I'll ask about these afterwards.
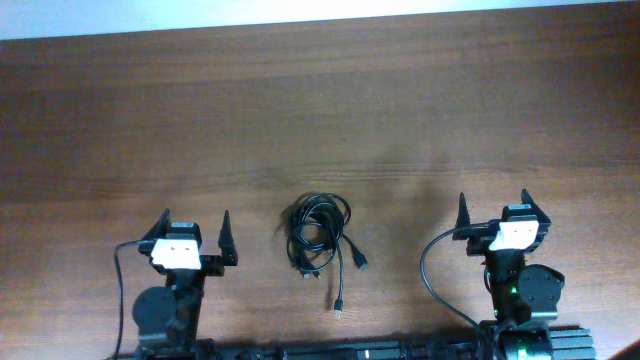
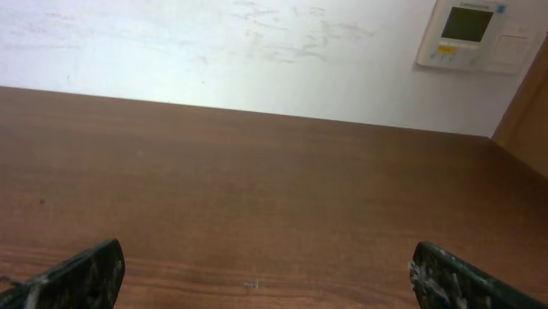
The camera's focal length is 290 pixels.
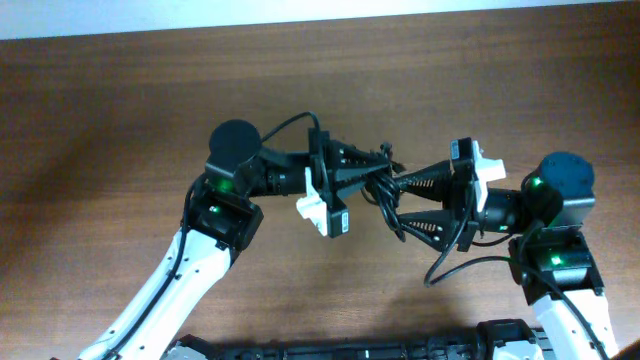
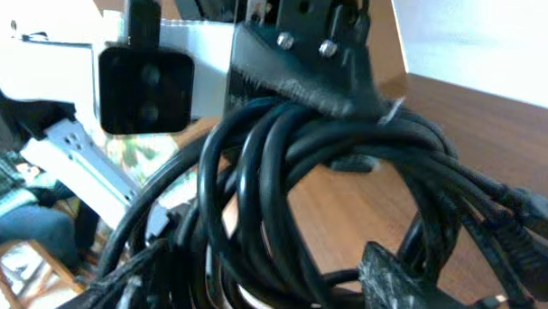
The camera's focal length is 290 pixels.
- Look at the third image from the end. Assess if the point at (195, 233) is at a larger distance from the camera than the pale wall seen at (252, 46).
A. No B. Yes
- A.
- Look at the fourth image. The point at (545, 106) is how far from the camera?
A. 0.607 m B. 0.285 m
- A.
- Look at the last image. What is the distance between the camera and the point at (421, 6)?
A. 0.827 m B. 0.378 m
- A.
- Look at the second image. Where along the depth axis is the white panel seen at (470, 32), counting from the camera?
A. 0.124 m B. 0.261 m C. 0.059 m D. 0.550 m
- D.
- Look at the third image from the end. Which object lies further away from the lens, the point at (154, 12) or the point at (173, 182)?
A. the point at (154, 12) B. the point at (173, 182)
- A.
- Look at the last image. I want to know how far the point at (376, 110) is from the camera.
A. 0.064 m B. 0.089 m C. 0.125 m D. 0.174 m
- B.
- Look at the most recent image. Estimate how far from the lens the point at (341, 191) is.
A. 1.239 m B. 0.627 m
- B.
